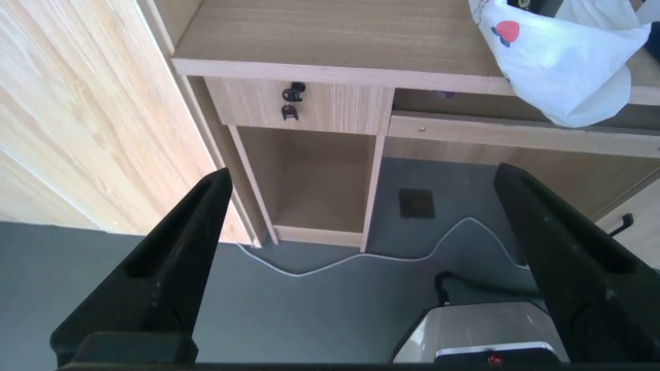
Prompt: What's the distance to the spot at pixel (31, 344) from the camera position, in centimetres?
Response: 94.6

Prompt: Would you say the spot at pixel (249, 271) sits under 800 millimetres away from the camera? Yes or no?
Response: No.

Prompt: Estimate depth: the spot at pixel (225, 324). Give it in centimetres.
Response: 97.6

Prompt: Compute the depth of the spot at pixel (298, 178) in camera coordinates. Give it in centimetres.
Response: 109.3

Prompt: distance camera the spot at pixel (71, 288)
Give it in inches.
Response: 40.8

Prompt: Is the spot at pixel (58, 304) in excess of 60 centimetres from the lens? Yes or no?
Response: Yes.

